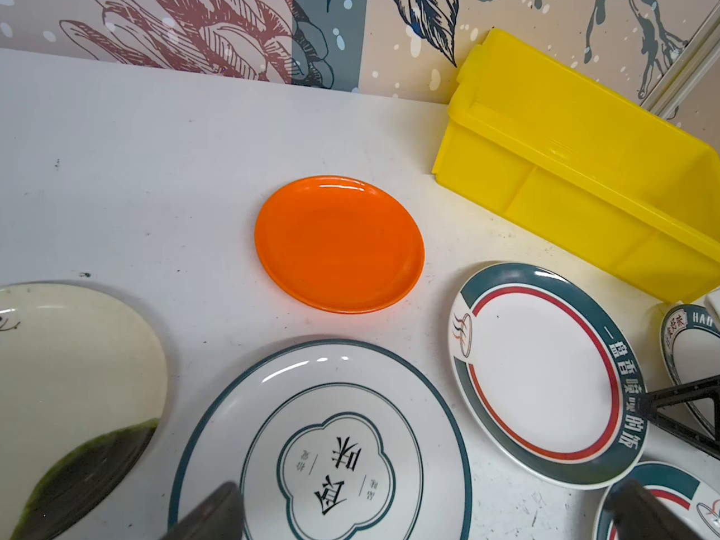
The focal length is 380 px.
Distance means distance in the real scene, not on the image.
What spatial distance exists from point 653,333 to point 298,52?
0.533m

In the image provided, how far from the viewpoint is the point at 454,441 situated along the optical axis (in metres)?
0.263

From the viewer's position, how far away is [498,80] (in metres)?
0.539

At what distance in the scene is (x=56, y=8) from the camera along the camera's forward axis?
0.430 metres

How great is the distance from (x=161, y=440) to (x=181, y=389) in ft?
0.102

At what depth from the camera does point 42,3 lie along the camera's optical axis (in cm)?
42.6

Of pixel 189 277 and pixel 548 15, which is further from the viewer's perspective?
pixel 548 15

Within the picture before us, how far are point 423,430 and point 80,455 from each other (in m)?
0.206

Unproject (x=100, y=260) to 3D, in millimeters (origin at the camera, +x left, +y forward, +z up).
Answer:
(188, 321, 5)

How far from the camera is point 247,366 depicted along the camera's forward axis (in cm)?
29.2

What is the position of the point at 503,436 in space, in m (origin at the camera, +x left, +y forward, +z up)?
(-0.113, 0.276, -0.123)

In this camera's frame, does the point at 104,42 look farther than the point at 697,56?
No

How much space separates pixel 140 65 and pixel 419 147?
32.2 cm

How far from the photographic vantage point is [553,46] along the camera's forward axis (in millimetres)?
545

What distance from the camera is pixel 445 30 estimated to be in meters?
0.506

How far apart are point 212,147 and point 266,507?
317mm

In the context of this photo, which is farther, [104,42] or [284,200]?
[104,42]

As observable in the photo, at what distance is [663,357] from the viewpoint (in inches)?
14.36

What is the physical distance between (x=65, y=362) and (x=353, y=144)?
324 millimetres

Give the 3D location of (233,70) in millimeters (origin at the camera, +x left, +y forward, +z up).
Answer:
(145, 497, 224)

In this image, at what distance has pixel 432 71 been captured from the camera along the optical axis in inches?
21.35

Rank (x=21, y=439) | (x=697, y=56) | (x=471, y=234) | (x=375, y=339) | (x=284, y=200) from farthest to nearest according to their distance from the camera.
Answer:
1. (x=697, y=56)
2. (x=471, y=234)
3. (x=284, y=200)
4. (x=375, y=339)
5. (x=21, y=439)

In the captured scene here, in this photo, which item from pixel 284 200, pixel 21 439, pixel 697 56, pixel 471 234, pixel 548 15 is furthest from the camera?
pixel 697 56
